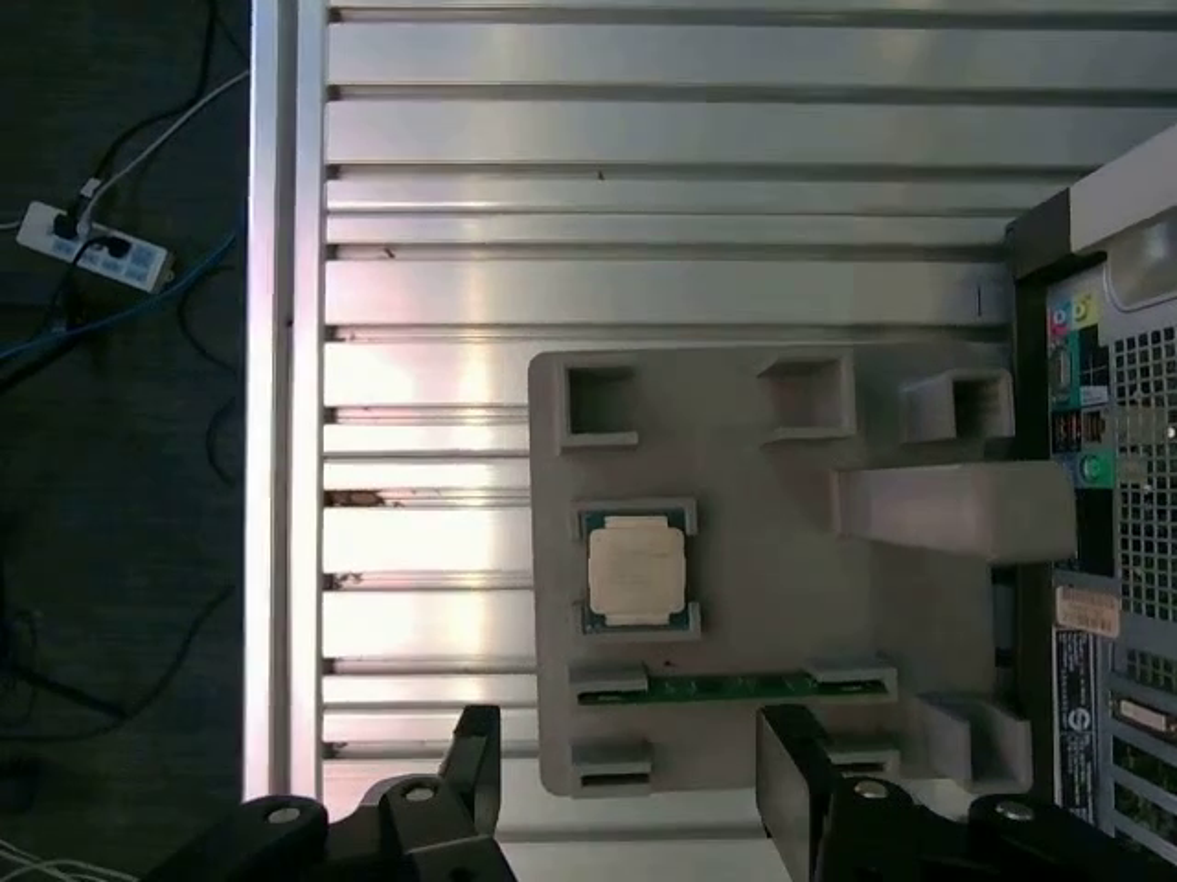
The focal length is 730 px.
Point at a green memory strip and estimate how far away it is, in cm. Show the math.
Pixel: (718, 688)
Edge pixels: (581, 693), (881, 682)
Apparent size = sqrt((881 - 581)^2 + (693 - 682)^2) = 300 px
Real size ≈ 13.4 cm
Distance from the camera = focal length * real size / apparent size = 730 * 13.4 / 300 = 32.6 cm
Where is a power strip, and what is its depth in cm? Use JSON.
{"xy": [144, 267], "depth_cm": 113.5}
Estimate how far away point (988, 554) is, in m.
0.21
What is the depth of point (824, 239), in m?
0.35
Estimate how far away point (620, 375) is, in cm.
33.7
